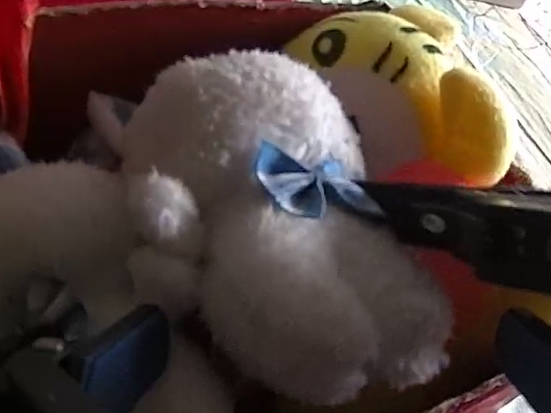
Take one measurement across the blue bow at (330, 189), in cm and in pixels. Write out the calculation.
Real span ≈ 3.5 cm
Opposite edges: (254, 171), (372, 200)
Span in the image = sqrt((372 - 254)^2 + (200 - 171)^2) = 122 px
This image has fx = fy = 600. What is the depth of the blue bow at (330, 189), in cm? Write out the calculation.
Distance = focal length * real span / span in the image = 600 * 3.5 / 122 = 17.2 cm
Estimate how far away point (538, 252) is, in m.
0.130
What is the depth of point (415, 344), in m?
0.154
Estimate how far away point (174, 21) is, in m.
0.243
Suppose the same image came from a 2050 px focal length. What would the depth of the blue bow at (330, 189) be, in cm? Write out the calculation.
Distance = focal length * real span / span in the image = 2050 * 3.5 / 122 = 58.8 cm
